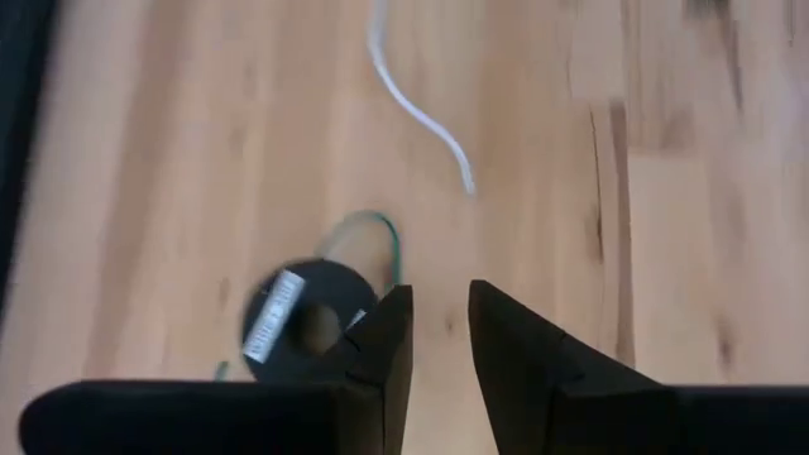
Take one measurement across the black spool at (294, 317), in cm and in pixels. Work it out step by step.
Physical size ~ 6.3 cm
Opposite edges: (247, 365), (346, 266)
Size in pixels = sqrt((346 - 247)**2 + (365 - 266)**2) = 140 px
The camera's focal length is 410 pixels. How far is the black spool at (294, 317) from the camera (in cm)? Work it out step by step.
Distance from the camera = focal length * physical size / size in pixels = 410 * 6.3 / 140 = 18.4 cm
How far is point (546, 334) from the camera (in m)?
0.07
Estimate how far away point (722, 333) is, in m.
0.22
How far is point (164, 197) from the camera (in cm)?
23.9
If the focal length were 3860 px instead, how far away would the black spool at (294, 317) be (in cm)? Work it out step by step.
Distance from the camera = focal length * physical size / size in pixels = 3860 * 6.3 / 140 = 173.7 cm
